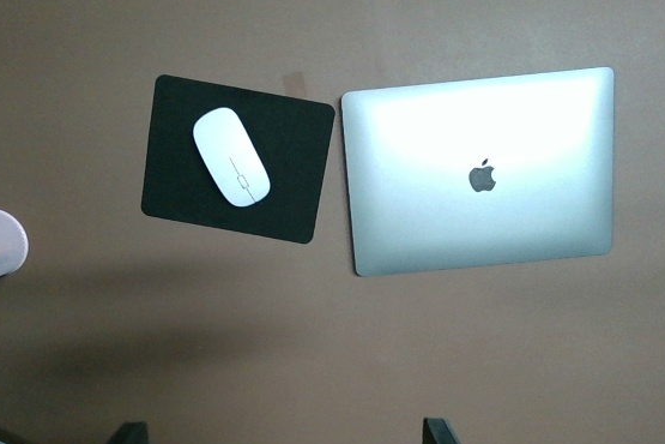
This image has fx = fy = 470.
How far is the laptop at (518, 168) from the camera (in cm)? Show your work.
Actual size: about 30.5 cm
Opposite edges: (348, 185), (613, 159)
Apparent size = sqrt((613 - 348)^2 + (185 - 159)^2) = 266 px
Distance = focal length * actual size / apparent size = 470 * 30.5 / 266 = 53.9 cm
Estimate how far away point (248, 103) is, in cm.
52.7
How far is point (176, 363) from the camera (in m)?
0.58
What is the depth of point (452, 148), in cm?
52.7
